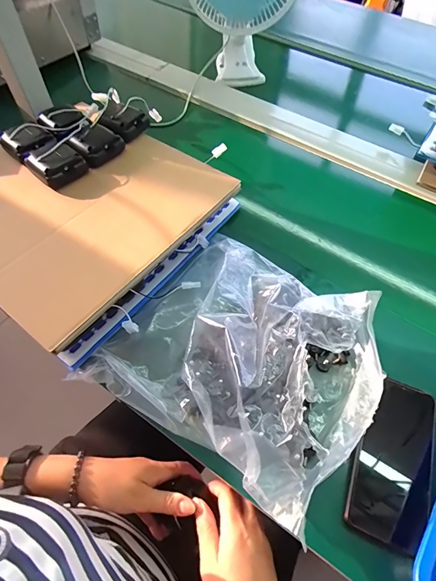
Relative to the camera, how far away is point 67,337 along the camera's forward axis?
14.39 inches

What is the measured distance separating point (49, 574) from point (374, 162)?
76.1cm

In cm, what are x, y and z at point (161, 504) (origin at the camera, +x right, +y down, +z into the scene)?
(-6.0, 22.7, 36.9)

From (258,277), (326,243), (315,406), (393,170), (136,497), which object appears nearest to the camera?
(136,497)

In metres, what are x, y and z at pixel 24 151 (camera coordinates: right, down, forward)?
(-0.287, -0.206, 0.503)

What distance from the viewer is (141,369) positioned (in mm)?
401

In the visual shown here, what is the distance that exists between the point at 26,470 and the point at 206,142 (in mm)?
592

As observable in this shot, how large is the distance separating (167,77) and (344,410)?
0.800 meters

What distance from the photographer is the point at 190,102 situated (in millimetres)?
707

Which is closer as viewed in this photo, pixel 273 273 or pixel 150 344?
pixel 150 344

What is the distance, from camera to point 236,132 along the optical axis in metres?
0.688

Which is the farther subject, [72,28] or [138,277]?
[72,28]

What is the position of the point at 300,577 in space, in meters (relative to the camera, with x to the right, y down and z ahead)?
(0.237, 0.822, 1.007)

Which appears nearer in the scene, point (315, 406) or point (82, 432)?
point (315, 406)

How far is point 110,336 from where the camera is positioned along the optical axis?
16.83 inches

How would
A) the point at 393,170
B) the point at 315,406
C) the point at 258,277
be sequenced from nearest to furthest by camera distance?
the point at 315,406, the point at 258,277, the point at 393,170

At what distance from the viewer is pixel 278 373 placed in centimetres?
32.1

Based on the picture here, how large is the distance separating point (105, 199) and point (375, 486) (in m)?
0.511

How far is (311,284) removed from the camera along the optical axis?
495 mm

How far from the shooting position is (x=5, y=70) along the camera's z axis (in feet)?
1.561

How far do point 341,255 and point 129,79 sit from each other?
1.998ft

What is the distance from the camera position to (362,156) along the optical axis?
690 millimetres

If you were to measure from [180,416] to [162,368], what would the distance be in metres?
0.071
